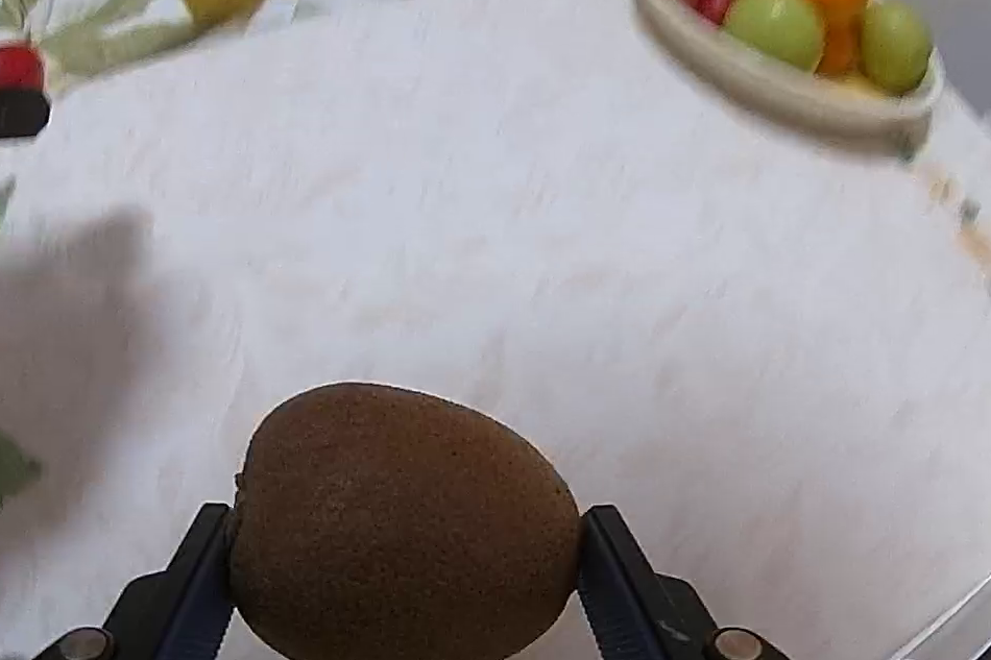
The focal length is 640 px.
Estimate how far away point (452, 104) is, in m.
0.279
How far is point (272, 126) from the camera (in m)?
0.280
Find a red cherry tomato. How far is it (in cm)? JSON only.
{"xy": [6, 65], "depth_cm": 16.5}
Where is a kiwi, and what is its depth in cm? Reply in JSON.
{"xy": [406, 540], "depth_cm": 9.3}
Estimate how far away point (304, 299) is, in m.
0.233
